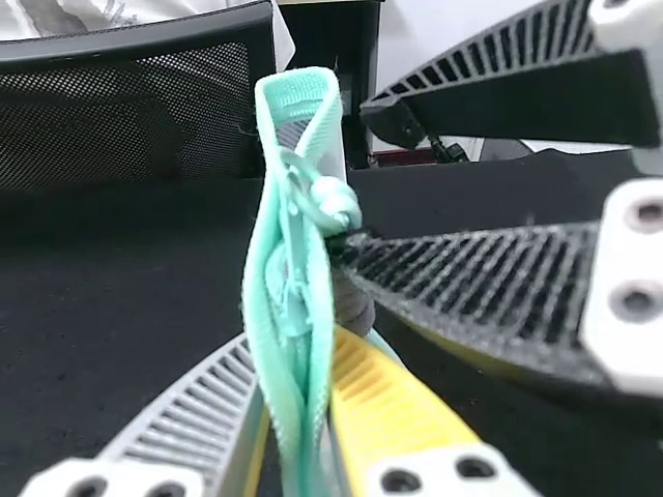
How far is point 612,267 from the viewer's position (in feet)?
0.219

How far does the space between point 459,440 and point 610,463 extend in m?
0.252

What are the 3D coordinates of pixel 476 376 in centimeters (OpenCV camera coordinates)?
(10.3, 8.9, 31.3)

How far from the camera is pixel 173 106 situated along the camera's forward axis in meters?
0.543

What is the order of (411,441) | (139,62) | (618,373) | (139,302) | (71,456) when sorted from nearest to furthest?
(618,373), (411,441), (71,456), (139,302), (139,62)

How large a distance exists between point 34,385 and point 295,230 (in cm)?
28.4

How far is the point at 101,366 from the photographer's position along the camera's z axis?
12.58 inches

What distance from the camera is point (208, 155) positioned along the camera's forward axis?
614mm

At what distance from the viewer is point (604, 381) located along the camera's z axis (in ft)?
0.207

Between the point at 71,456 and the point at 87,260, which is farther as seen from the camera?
the point at 87,260

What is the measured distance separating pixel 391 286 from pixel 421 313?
12 millimetres

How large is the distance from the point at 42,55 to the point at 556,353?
0.534 meters

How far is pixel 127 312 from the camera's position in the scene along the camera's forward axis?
1.166 feet

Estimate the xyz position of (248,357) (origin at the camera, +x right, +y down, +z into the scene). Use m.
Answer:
(-0.017, 0.027, 0.111)

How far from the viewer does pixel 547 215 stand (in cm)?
43.8

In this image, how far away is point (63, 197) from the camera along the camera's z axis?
46.9cm

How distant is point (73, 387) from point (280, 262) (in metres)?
0.262

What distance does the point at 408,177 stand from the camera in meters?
0.489

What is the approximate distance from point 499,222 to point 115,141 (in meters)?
0.433

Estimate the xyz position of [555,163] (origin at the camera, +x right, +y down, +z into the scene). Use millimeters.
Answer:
(252, -85, 508)

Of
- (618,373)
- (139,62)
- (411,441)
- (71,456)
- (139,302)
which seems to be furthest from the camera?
(139,62)

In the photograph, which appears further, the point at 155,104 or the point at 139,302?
the point at 155,104

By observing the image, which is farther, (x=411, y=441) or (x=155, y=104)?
(x=155, y=104)
